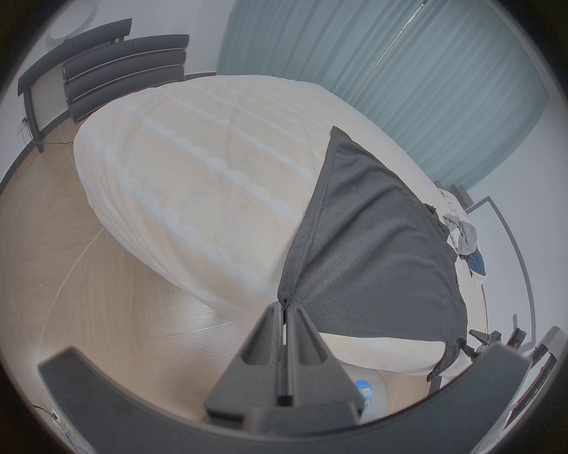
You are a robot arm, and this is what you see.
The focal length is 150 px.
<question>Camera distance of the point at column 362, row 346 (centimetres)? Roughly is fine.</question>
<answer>13 centimetres.</answer>
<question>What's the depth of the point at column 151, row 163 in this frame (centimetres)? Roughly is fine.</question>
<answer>12 centimetres.</answer>
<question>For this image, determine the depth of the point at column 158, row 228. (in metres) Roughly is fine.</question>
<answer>0.12 metres.</answer>
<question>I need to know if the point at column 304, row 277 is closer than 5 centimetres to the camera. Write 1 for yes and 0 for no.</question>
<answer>0</answer>
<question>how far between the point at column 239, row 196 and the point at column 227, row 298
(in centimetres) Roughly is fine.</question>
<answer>11 centimetres.</answer>
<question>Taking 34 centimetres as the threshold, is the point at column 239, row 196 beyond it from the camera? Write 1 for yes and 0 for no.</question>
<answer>0</answer>
